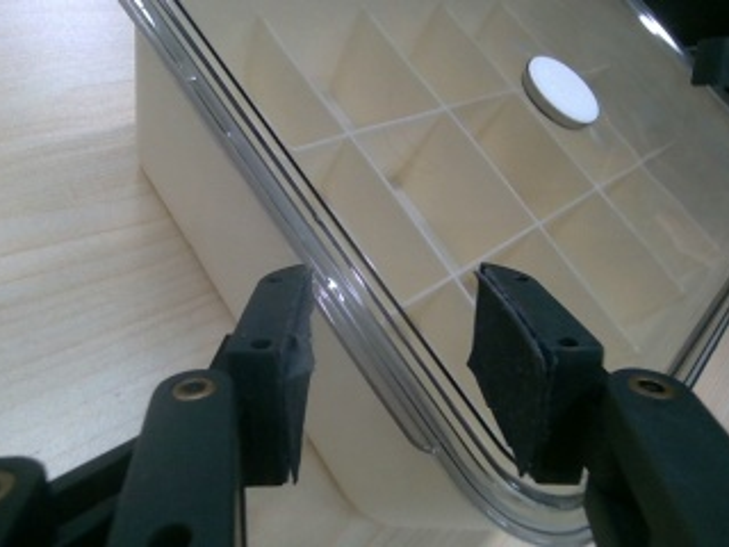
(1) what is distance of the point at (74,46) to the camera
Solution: Approximately 20.7 centimetres.
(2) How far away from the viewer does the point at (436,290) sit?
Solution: Approximately 16.4 centimetres.
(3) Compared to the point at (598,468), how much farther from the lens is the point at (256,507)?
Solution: Approximately 8.3 centimetres.
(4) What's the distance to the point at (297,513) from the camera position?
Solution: Approximately 15.9 centimetres.
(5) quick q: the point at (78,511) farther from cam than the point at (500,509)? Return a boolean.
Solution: False
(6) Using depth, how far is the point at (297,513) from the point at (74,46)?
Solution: Approximately 20.9 centimetres.
